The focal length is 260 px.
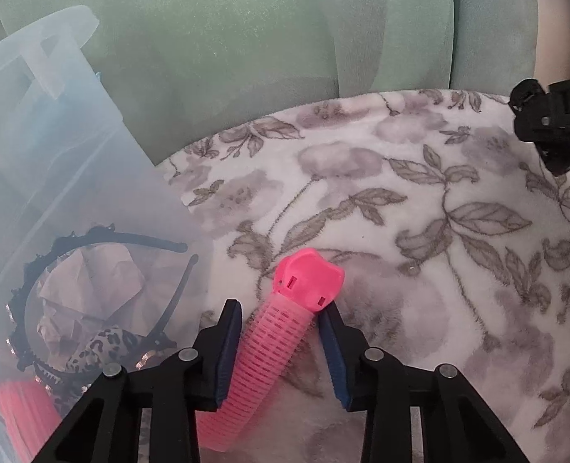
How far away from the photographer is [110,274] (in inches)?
3.26

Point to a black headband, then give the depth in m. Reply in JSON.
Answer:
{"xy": [111, 237], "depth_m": 0.085}

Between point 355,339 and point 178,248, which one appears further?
point 178,248

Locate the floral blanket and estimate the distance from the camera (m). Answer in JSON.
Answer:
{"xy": [403, 226], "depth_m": 0.132}

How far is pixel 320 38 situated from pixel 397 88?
0.081m

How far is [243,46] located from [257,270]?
17.3cm

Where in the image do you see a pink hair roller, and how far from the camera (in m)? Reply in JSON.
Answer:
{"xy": [266, 350], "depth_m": 0.095}

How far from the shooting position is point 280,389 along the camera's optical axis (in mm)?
103

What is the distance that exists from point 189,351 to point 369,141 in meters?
0.180

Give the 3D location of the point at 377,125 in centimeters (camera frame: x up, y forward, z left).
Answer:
(8.8, 18.7, -7.6)

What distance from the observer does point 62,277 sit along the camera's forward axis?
6.0cm

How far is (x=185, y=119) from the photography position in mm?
221

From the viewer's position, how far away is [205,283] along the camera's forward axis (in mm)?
151

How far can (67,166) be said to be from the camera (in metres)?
0.061

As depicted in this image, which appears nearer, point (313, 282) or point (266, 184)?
point (313, 282)

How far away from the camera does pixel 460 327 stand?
3.59 inches

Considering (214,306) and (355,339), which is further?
(214,306)

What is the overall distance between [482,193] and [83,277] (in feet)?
0.686

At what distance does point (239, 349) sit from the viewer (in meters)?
0.099

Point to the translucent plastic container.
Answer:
(29, 155)

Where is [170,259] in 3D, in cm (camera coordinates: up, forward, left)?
(-1.4, 12.3, 6.0)
